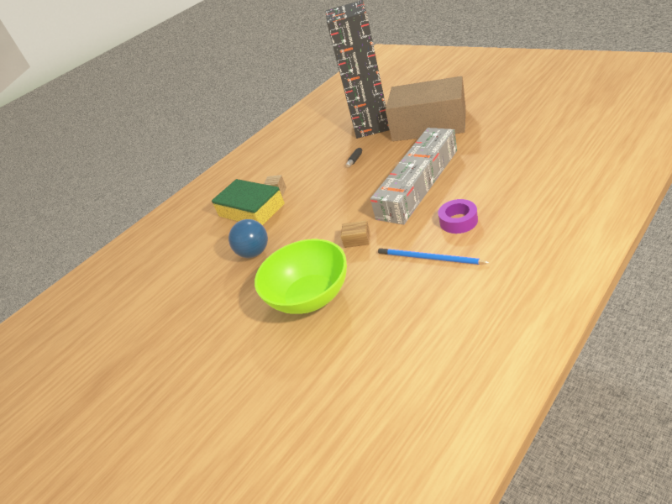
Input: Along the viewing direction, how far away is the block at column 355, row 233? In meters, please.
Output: 0.728 m.
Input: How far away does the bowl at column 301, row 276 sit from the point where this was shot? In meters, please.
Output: 0.715 m.
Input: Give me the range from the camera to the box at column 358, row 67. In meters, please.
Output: 0.892 m.
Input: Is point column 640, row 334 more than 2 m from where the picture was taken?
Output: No.
